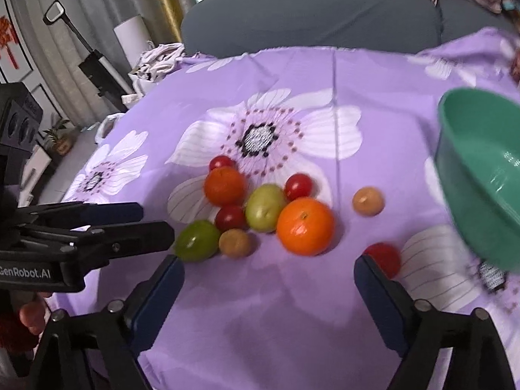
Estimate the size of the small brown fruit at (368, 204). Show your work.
True size ≈ 2.5 cm
Edge pixels: (368, 186), (368, 216)
Size in pixels = 216 - 186 = 30 px
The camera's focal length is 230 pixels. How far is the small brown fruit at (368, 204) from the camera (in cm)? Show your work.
Depth = focal length × true size / size in pixels = 230 × 2.5 / 30 = 19.2 cm
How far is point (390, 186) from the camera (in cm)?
18.9
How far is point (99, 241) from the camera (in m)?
0.090
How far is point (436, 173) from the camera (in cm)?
16.5
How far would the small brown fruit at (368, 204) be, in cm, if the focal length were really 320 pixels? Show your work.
Depth = focal length × true size / size in pixels = 320 × 2.5 / 30 = 26.7 cm
